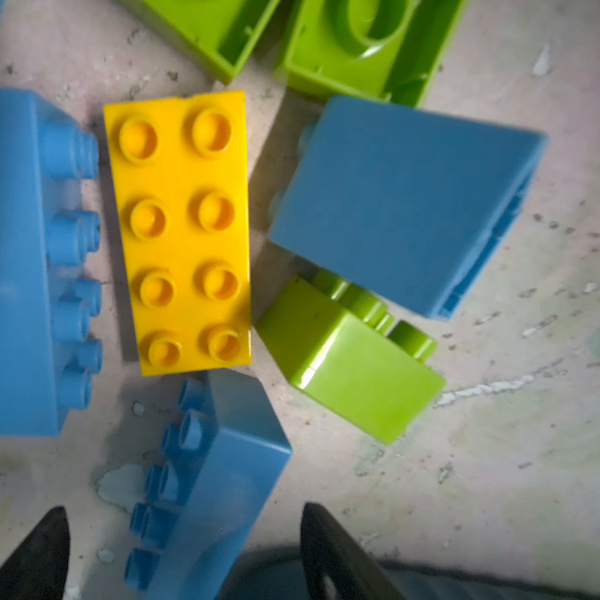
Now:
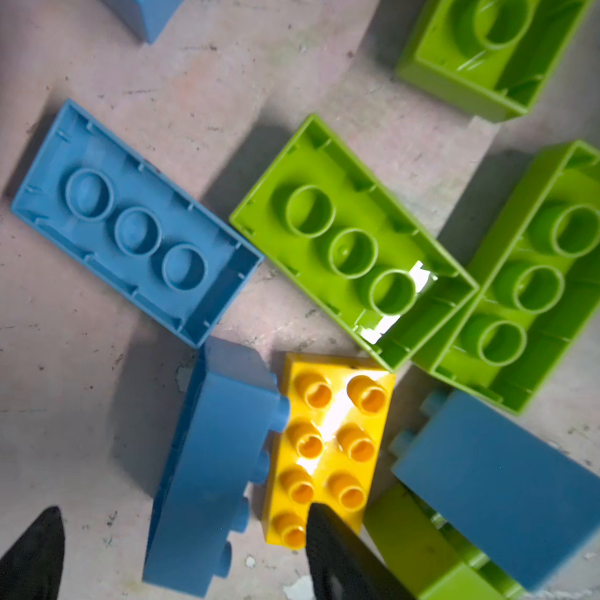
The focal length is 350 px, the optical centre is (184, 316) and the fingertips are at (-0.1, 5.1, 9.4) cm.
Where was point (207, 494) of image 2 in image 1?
out of view
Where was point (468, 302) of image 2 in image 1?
out of view
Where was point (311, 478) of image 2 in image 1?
[168, 272]
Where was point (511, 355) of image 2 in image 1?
[398, 24]
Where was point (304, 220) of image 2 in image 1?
out of view
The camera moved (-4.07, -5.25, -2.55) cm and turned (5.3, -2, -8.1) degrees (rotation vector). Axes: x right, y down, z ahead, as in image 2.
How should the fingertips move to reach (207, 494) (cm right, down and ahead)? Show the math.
In image 1: out of view, so can't triangulate
Depth: about 9.6 cm
Right of the camera: about 0.6 cm
Down from the camera: about 4.5 cm
From the fingertips = (right, down, depth) - fingertips = (0.6, 4.5, 9.6) - (-0.1, 5.1, 9.4) = (0.7, -0.6, 0.2) cm
Between the fingers? yes
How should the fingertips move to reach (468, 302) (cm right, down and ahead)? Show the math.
In image 1: out of view, so can't triangulate
Depth: about 9.7 cm
Right of the camera = (x - centre x) * depth / focal length = (468 - 184) * 9.7 / 350 = 7.9 cm
Down from the camera = (y - centre y) * depth / focal length = (302 - 316) * 9.7 / 350 = -0.4 cm
From the fingertips = (right, down, depth) - fingertips = (7.9, -0.4, 9.7) - (-0.1, 5.1, 9.4) = (8.0, -5.5, 0.3) cm
Between the fingers? no
